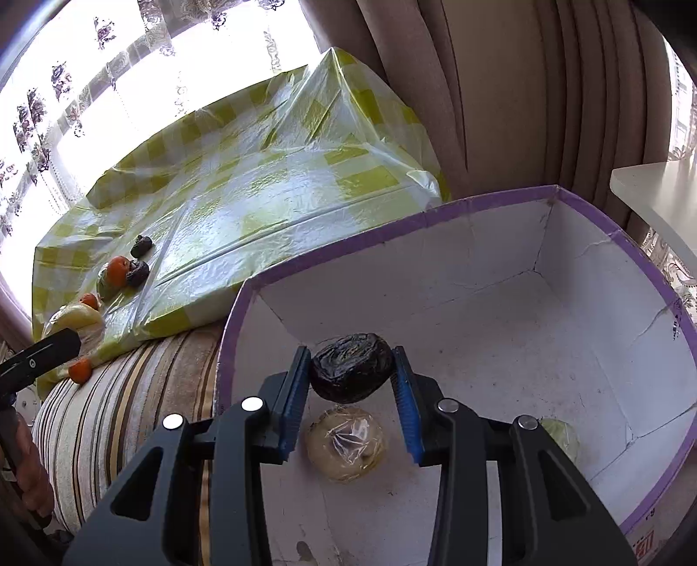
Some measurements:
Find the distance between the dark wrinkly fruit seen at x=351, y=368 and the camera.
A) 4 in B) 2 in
A
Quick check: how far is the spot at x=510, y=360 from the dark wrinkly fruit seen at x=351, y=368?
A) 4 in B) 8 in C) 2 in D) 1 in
B
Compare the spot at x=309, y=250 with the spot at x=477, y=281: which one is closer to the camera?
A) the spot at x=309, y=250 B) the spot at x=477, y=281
A
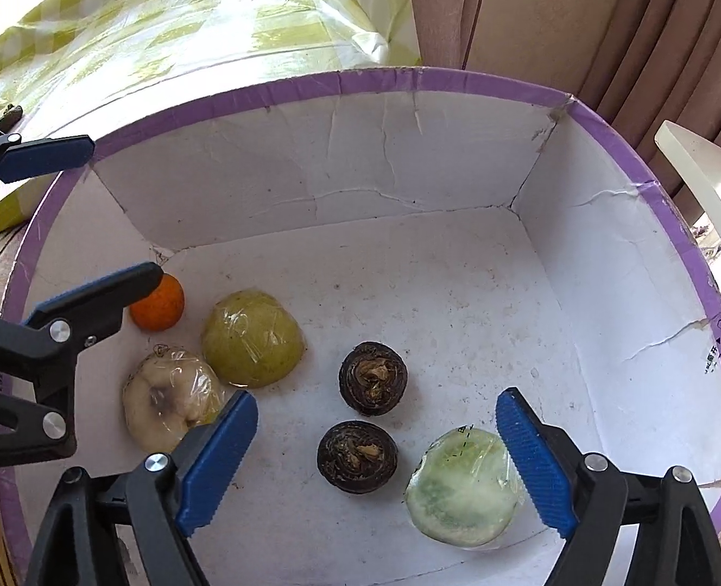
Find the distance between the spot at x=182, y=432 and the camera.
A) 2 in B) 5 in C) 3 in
B
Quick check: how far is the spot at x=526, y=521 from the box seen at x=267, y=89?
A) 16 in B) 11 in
B
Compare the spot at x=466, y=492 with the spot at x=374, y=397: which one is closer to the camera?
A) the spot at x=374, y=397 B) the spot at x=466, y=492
B
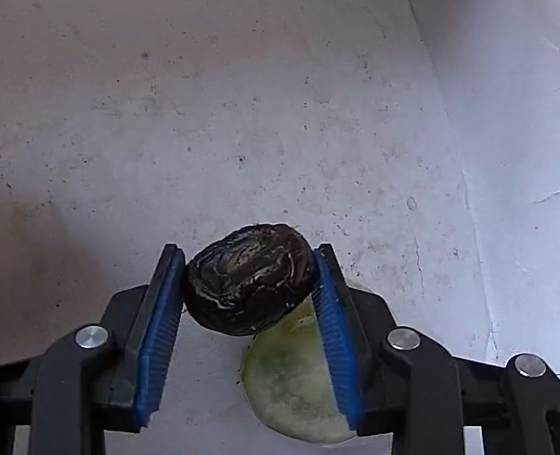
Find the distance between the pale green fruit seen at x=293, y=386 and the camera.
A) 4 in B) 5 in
B
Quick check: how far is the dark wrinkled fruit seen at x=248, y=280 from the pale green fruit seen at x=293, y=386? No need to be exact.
2 in
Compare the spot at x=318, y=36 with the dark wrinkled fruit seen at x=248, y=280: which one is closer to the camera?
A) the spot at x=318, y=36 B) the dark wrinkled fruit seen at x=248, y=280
B
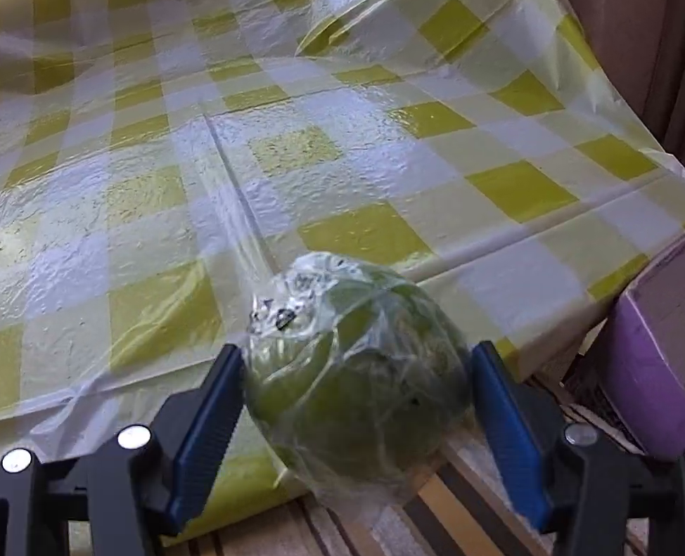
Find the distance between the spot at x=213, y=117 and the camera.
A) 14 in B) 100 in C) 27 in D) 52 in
A
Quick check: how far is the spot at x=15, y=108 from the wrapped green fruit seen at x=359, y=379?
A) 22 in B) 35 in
A
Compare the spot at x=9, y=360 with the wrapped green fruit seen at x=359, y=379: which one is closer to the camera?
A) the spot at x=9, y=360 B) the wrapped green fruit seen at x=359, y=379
B
